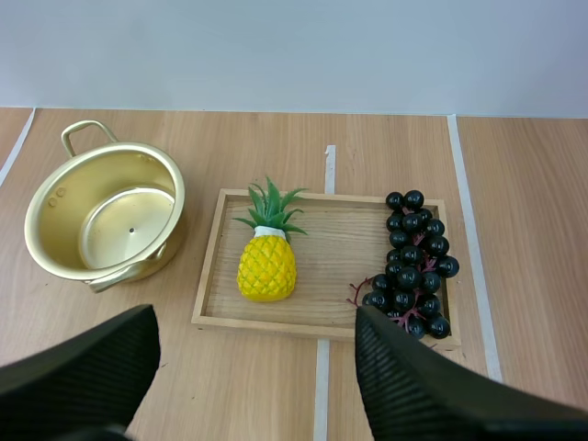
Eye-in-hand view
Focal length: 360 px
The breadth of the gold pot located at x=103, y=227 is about 16.1 cm.
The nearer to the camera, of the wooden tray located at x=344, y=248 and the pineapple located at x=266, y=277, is the pineapple.
